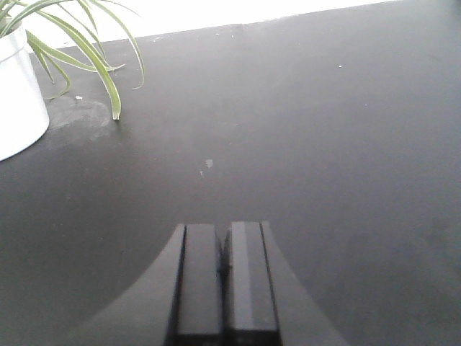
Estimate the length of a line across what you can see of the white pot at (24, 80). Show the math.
Actual size ≈ 14.0 cm
Opposite edges: (24, 30), (24, 148)
Size in pixels = 148 − 30 = 118 px
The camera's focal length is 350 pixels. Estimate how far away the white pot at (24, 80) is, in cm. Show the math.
Depth = focal length × actual size ÷ size in pixels = 350 × 14.0 ÷ 118 = 41.5 cm
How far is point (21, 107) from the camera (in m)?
0.429
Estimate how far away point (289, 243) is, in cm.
27.5
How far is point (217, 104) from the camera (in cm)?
47.7
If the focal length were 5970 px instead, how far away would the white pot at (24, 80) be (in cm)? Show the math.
Depth = focal length × actual size ÷ size in pixels = 5970 × 14.0 ÷ 118 = 708.3 cm
